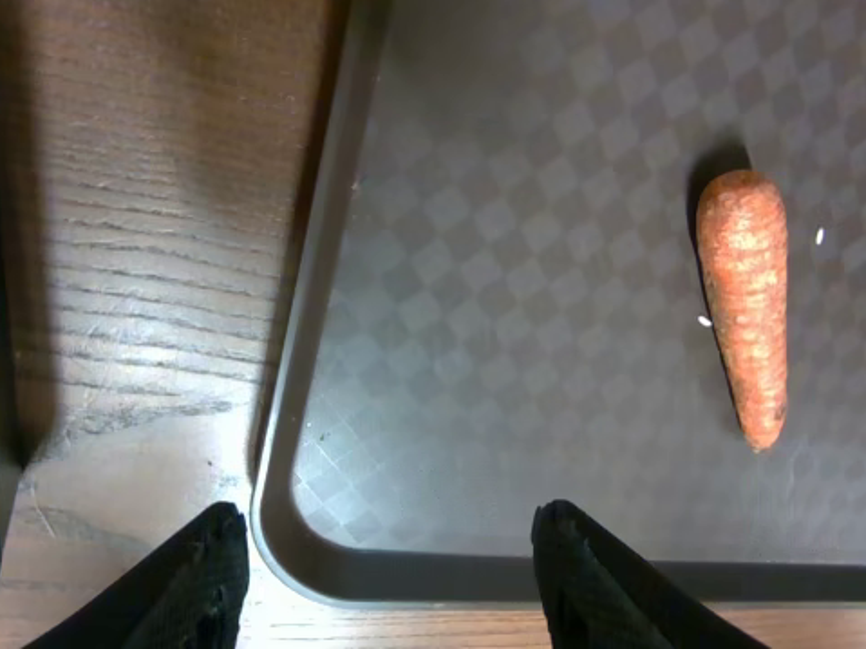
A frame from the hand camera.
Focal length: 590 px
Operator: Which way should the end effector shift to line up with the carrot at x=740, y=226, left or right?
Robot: right
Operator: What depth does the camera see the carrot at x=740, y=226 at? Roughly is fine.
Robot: 19 centimetres
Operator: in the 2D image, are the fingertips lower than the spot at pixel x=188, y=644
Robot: no
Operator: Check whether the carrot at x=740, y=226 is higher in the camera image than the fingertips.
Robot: yes
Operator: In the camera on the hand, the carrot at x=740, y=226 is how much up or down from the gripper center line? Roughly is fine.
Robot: up 2 centimetres
